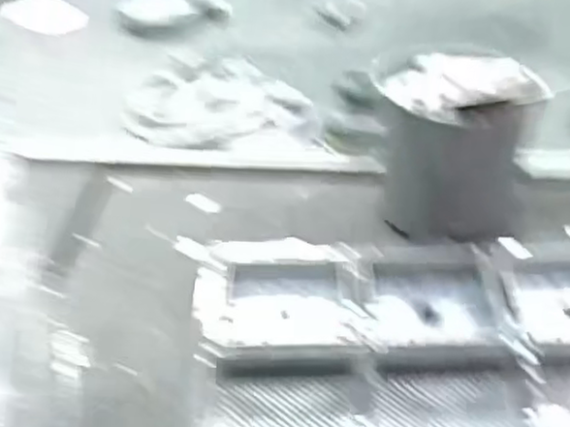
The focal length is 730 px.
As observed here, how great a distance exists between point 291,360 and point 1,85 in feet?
2.174

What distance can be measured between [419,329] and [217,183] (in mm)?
367

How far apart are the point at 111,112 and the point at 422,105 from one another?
1.648 ft

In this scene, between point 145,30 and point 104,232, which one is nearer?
point 104,232

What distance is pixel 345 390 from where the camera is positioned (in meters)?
0.648

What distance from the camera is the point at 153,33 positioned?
1442mm

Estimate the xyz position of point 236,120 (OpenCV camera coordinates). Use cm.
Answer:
(-6.8, -13.0, 105.6)

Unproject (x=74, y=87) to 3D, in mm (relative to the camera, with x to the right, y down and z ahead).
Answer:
(-311, -184, 1130)

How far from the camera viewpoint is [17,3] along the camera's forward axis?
1.583 m

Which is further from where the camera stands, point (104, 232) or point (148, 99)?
point (148, 99)

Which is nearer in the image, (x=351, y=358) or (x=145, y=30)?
(x=351, y=358)

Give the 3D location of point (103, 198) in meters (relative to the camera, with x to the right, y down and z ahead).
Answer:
(-0.228, -0.018, 0.946)

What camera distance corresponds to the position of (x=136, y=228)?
891 millimetres

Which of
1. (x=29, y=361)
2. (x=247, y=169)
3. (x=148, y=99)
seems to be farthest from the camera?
(x=148, y=99)

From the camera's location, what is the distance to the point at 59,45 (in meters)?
1.381

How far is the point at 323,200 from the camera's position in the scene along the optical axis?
0.937 metres

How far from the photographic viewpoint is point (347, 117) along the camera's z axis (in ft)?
3.409

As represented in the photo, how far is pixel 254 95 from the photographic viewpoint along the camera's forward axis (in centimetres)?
108.0

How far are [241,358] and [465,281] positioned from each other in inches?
9.89

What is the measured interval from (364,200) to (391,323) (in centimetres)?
21.8

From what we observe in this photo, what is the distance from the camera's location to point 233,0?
154.9 cm

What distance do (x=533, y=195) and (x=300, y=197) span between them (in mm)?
338

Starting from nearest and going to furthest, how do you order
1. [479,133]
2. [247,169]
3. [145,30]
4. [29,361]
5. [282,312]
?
1. [29,361]
2. [282,312]
3. [479,133]
4. [247,169]
5. [145,30]
